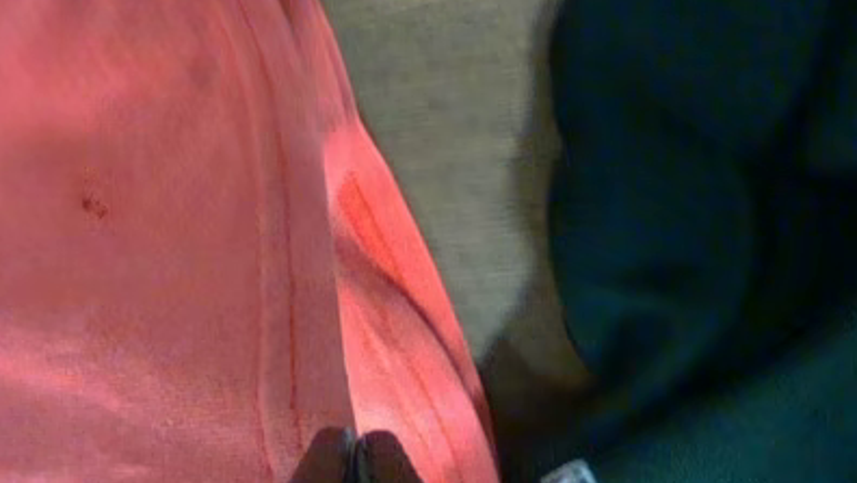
Pushing it toward the image centre, which direction does the black garment near (803, 35) go: right or left?
Left
If the frame stays fixed, which way must the picture move to put the black garment near (803, 35) in the centre, right or left?
Left
